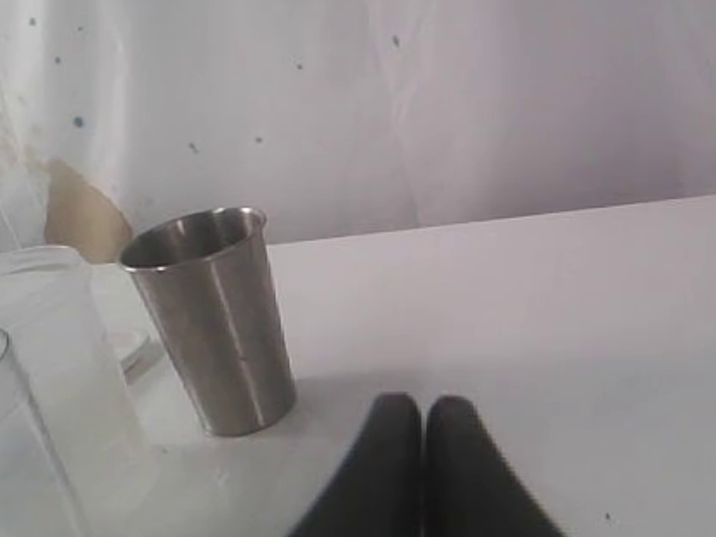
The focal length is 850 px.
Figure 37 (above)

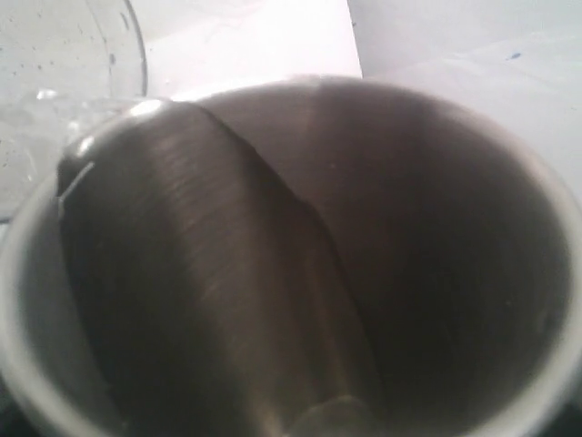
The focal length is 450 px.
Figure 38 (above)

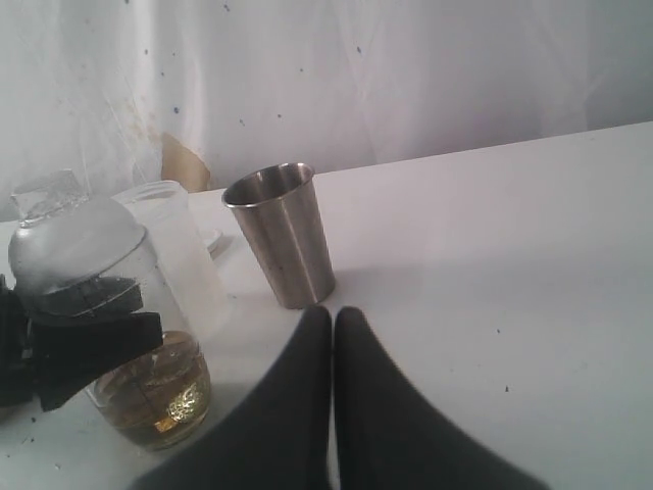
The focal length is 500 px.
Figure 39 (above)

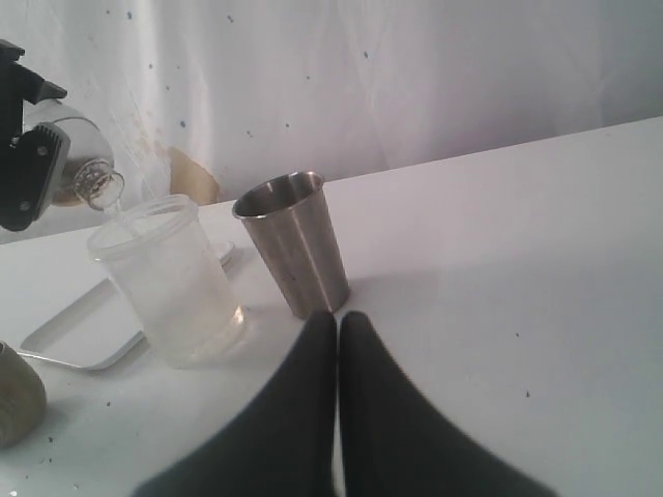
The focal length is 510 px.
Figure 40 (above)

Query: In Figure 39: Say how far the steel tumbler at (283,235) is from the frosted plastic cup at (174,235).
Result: That's roughly 3.7 inches.
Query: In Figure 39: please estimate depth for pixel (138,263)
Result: I'd estimate 12.9 inches.
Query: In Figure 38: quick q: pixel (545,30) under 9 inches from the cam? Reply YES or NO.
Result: NO
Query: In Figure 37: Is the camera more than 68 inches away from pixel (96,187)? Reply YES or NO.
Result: NO
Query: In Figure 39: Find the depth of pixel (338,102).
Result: Somewhere near 31.1 inches.
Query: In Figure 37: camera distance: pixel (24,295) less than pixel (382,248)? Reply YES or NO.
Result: YES
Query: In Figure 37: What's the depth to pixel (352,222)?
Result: Pixel (352,222) sits about 33.7 inches away.
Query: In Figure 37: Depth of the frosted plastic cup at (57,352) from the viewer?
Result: 17.2 inches from the camera.
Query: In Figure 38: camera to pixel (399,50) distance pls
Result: The camera is 22.6 inches from pixel (399,50).
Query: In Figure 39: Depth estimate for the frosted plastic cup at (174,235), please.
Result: Approximately 17.3 inches.
